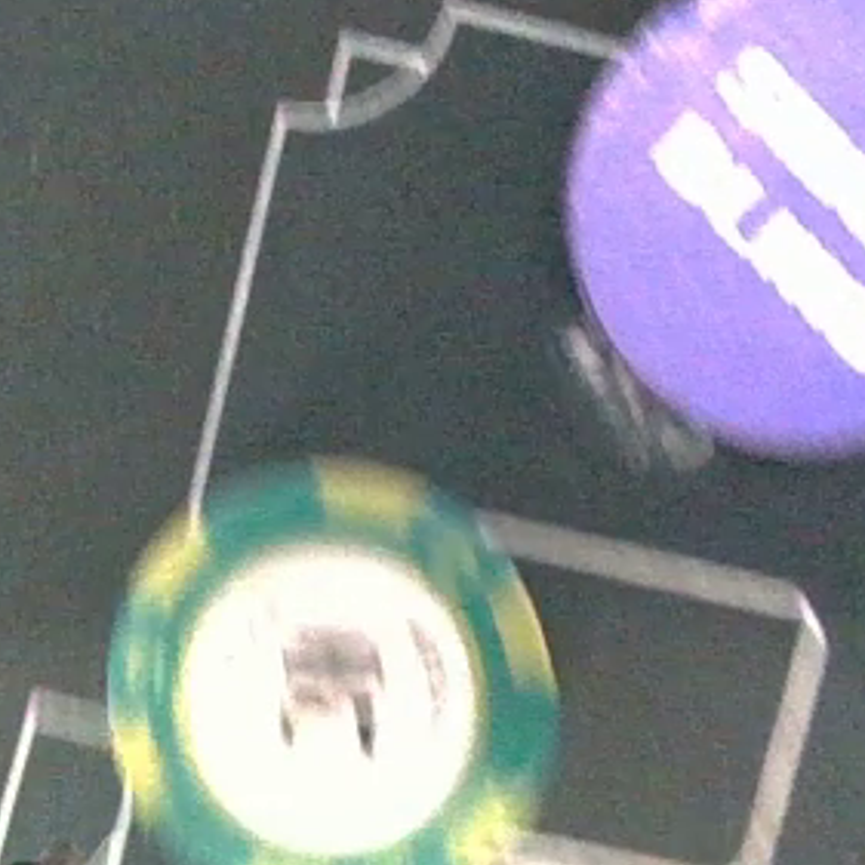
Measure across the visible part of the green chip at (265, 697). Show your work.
Physical size ~ 3.9 cm
Endpoints: (109, 697), (555, 697)
Size in the image = 555 - 109 = 446 px
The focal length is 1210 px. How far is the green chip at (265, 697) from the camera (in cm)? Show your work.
Depth = focal length * physical size / size in the image = 1210 * 3.9 / 446 = 10.6 cm
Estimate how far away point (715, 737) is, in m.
0.127
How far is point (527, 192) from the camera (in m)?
0.121
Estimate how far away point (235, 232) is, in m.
0.121
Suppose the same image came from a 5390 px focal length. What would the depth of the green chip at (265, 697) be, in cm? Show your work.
Depth = focal length * physical size / size in the image = 5390 * 3.9 / 446 = 47.1 cm
